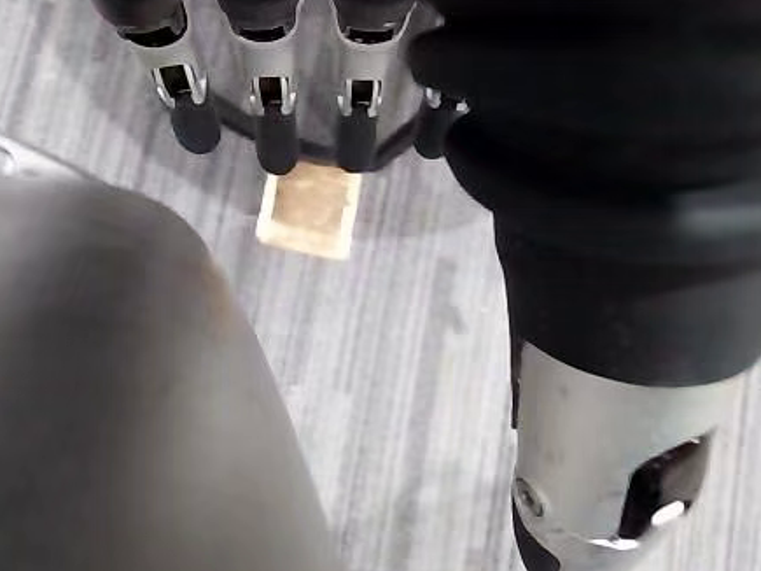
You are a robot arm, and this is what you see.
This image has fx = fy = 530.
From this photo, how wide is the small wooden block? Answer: Maybe 11 centimeters.
